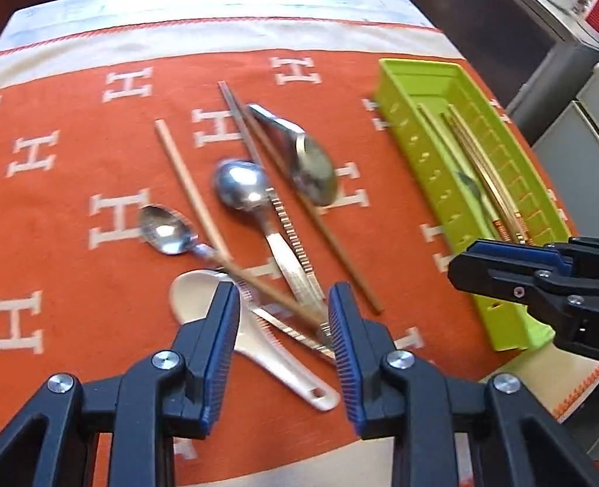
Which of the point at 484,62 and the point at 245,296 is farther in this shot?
the point at 484,62

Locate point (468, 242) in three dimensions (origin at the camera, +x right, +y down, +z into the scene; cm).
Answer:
(13.4, 0.2, 26.4)

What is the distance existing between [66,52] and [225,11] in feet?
0.667

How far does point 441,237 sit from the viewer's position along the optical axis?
290 mm

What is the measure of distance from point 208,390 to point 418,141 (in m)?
0.278

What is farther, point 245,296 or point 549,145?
point 549,145

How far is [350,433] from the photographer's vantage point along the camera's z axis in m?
0.210

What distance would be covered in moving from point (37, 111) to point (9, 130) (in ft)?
0.110

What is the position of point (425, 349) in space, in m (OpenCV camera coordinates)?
(0.092, 0.079, 0.245)

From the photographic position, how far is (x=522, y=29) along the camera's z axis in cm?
57.7

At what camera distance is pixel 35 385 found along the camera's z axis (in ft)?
0.572

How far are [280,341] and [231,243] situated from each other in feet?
0.249

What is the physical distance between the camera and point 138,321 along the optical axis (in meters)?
0.212

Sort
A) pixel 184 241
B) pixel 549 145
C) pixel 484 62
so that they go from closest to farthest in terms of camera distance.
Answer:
pixel 184 241 → pixel 549 145 → pixel 484 62

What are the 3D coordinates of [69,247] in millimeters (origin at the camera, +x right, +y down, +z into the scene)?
(-162, 8, 218)

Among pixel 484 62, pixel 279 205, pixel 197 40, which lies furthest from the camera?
pixel 484 62

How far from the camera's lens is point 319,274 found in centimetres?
25.3

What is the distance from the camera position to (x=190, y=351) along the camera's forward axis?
8.7 centimetres

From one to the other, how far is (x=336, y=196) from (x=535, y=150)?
0.653 meters

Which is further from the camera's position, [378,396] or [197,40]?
[197,40]

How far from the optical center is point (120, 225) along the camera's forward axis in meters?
0.235

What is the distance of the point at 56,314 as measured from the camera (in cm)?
19.8

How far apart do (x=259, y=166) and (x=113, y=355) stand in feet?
0.577
